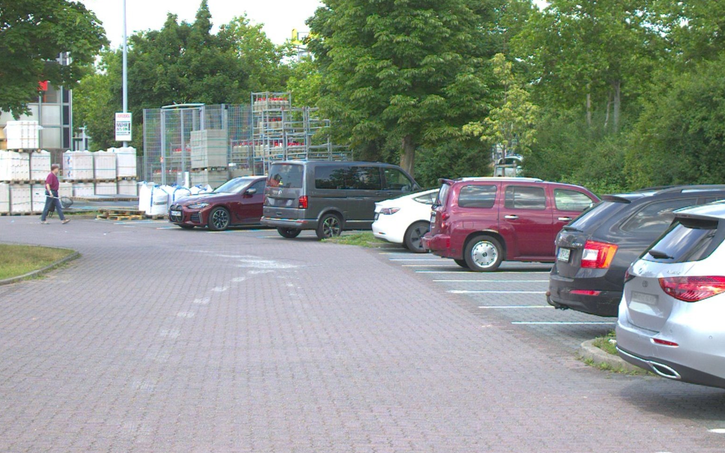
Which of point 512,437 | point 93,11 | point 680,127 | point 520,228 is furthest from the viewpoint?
point 680,127

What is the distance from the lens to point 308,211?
39.2m

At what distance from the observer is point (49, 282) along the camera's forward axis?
23539 millimetres

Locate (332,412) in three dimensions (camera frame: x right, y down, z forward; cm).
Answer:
(-19, 122, 1058)

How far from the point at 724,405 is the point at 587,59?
58.1 meters

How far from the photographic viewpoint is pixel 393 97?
4715 cm

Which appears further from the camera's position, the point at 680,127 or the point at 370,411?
the point at 680,127

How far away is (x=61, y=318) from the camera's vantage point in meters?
17.6

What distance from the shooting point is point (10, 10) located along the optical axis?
99.9ft

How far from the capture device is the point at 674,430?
10.1m

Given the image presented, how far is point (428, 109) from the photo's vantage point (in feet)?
151

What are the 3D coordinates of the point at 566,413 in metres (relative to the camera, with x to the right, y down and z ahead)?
(1.38, 1.25, 10.89)

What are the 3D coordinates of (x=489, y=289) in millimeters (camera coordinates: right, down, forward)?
(1783, 884, 22706)

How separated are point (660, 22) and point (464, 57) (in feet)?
79.1

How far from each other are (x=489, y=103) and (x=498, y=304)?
2656cm

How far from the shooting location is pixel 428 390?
39.3ft

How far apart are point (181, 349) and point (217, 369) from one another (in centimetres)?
199

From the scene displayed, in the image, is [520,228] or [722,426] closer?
[722,426]

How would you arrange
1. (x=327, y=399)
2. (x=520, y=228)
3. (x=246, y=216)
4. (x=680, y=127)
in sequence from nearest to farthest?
(x=327, y=399) < (x=520, y=228) < (x=680, y=127) < (x=246, y=216)

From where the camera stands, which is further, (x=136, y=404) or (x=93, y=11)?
(x=93, y=11)

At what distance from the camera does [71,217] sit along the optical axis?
1897 inches

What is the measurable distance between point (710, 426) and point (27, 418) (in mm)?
4358

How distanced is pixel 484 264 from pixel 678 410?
15612 millimetres
